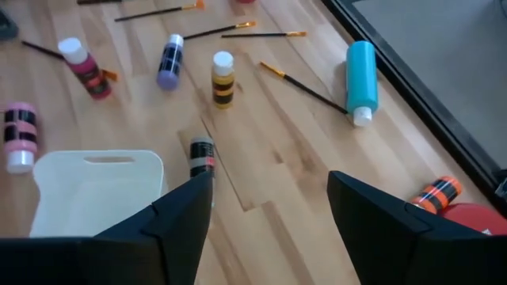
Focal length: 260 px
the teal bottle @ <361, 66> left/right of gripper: Right
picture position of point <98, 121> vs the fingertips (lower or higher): Higher
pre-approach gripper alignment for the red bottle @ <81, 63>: Left by 9.5 in; up by 1.2 in
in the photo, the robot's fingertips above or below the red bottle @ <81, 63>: Below
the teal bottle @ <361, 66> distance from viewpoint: 17.4 in
